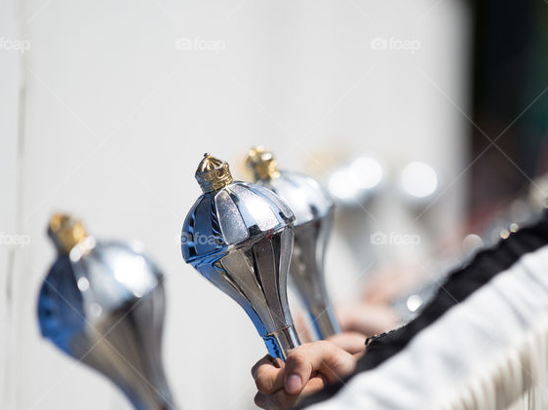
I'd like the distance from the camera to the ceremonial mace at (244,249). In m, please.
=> Approximately 0.809 m
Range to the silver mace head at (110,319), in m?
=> Approximately 0.884 m
